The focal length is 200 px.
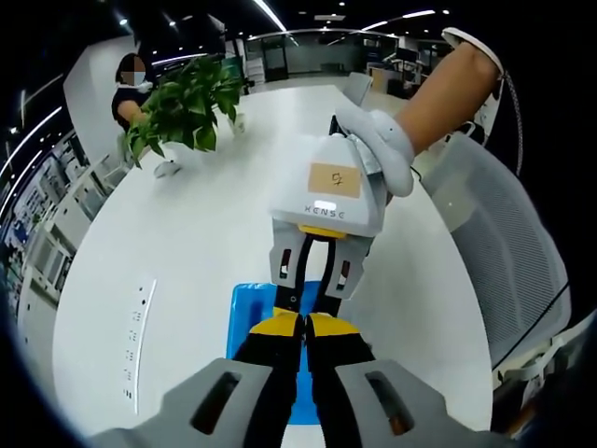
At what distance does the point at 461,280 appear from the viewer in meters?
0.239

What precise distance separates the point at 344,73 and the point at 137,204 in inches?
255.12

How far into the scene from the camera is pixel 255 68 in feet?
15.658

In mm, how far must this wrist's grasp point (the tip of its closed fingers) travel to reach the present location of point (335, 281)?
51

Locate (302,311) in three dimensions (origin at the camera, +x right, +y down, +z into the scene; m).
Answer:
(0.000, 0.116, 0.246)

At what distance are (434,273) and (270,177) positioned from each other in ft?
1.320

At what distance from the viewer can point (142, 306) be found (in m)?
0.253

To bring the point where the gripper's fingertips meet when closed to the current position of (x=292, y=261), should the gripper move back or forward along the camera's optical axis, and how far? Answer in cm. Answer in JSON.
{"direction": "forward", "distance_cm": 4.9}

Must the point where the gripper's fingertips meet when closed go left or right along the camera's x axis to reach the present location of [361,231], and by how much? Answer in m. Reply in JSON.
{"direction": "right", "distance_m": 0.026}

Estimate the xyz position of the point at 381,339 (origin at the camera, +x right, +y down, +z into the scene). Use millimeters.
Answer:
(102, 149, 210)

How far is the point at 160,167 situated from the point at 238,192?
0.382m

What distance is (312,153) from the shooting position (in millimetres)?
98

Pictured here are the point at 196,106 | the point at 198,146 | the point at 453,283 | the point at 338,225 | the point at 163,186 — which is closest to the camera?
the point at 338,225

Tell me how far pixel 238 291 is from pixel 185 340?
0.136 metres

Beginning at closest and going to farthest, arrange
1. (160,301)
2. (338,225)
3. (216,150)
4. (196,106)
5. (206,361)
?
(338,225), (206,361), (160,301), (196,106), (216,150)

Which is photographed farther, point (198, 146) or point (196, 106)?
point (198, 146)

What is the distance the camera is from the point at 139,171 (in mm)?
663

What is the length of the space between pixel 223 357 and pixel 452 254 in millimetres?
402

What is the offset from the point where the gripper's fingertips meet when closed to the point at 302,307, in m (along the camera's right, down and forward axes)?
(-0.003, 0.053, 0.134)

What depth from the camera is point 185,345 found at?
215 millimetres

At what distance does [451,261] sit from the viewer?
0.264 metres

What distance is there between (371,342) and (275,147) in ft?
1.839

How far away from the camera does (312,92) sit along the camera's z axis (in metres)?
1.141

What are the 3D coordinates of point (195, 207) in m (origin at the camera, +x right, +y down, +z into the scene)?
(-0.255, -0.040, 0.419)

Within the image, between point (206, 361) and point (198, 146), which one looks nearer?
point (206, 361)

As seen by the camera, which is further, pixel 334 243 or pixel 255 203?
pixel 255 203

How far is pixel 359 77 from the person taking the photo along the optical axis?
34.83 inches
